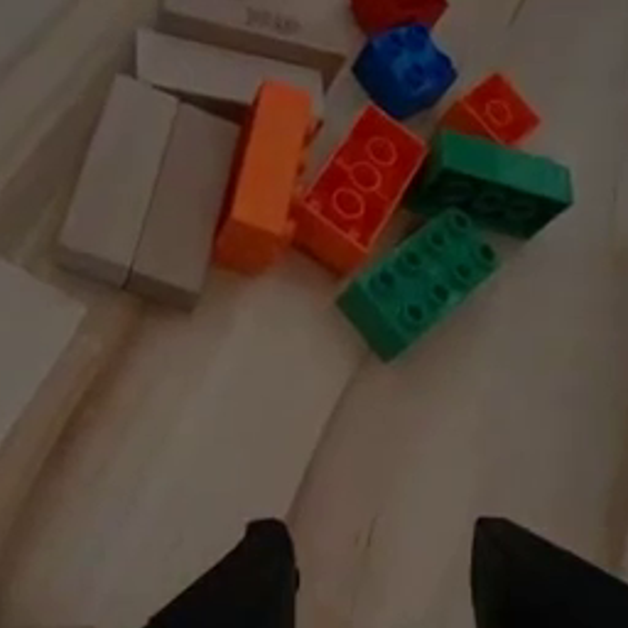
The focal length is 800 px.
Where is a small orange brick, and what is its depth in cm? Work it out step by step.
Location: (278, 126)
Opposite edges: (245, 270), (291, 86)
Span in the image = sqrt((291 - 245)^2 + (270 - 86)^2) = 190 px
True span ≈ 7.1 cm
Distance = focal length * true span / span in the image = 800 * 7.1 / 190 = 29.9 cm
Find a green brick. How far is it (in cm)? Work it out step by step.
Location: (415, 285)
Opposite edges: (395, 250), (444, 315)
Span in the image = sqrt((444 - 395)^2 + (315 - 250)^2) = 81 px
True span ≈ 3.1 cm
Distance = focal length * true span / span in the image = 800 * 3.1 / 81 = 30.6 cm
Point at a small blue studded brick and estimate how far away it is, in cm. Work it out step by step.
Location: (403, 72)
Opposite edges: (378, 36), (431, 106)
Span in the image = sqrt((431 - 378)^2 + (106 - 36)^2) = 88 px
True span ≈ 3.7 cm
Distance = focal length * true span / span in the image = 800 * 3.7 / 88 = 33.6 cm
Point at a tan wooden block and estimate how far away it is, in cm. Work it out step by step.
Location: (99, 236)
Opposite edges: (81, 168), (151, 190)
Span in the image = sqrt((151 - 81)^2 + (190 - 168)^2) = 73 px
True span ≈ 2.5 cm
Distance = focal length * true span / span in the image = 800 * 2.5 / 73 = 27.4 cm
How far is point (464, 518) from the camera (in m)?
0.309
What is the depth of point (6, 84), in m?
0.287
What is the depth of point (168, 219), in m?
0.280
